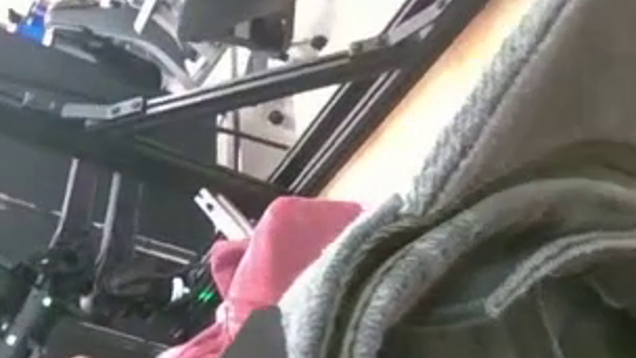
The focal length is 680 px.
Question: State how much farther from the camera the surface at x=32, y=51 is than the surface at x=448, y=149.
1. 298.8 centimeters
2. 70.6 centimeters
3. 615.0 centimeters
4. 145.2 centimeters
Answer: 1

Question: What distance separates the surface at x=572, y=352 from the camera?
1. 13.2 centimeters
2. 27.2 centimeters
Answer: 1

Question: Is the surface at x=503, y=202 nearer the camera than the surface at x=65, y=65 is?
1. Yes
2. No
Answer: 1

Question: How far is the surface at x=488, y=21 from where the picture was taken?
1. 56.5 centimeters
2. 150.3 centimeters
3. 92.1 centimeters
4. 34.6 centimeters
Answer: 1

Question: Does the surface at x=120, y=283 sit beyond the 100 centimeters mark from the camera?
1. No
2. Yes
Answer: 1

Question: Can you estimate how far the surface at x=120, y=283 is from the surface at x=32, y=51?
1. 497.5 centimeters
2. 940.6 centimeters
3. 139.2 centimeters
4. 263.1 centimeters
Answer: 4

Question: If you stretched a string from the surface at x=572, y=352 straight to the surface at x=488, y=21, how long would it be?
1. 32.8 centimeters
2. 46.7 centimeters
Answer: 2

